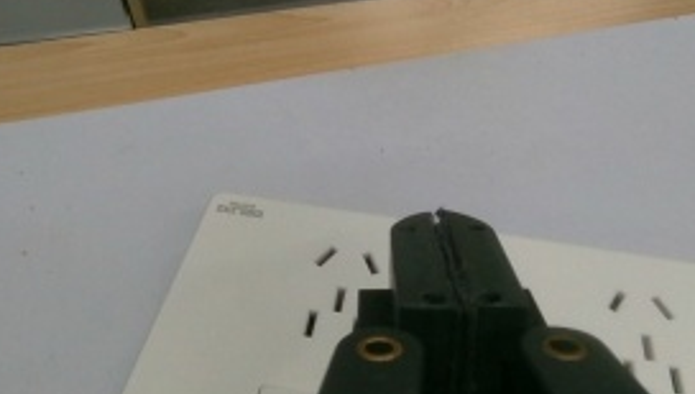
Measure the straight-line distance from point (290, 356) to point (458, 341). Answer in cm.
Approximately 7.8 cm
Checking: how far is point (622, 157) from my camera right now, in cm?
Approximately 24.0 cm
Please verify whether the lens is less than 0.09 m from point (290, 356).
No
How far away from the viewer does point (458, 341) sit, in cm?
Approximately 7.8 cm
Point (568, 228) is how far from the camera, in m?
Approximately 0.212 m
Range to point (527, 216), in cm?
Approximately 21.6 cm
